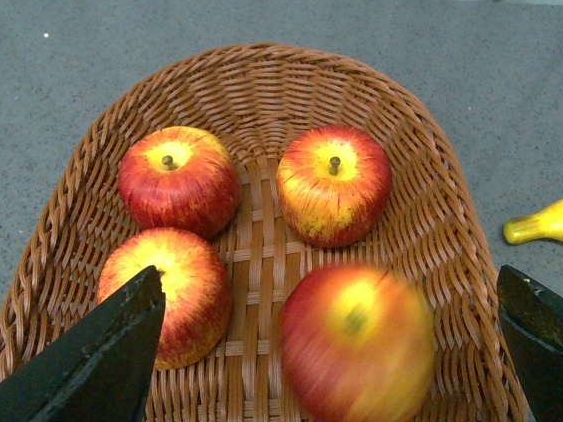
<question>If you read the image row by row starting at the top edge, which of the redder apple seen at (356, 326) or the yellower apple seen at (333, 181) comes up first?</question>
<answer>the yellower apple</answer>
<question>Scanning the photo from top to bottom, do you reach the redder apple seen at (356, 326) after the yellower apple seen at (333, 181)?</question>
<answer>yes</answer>
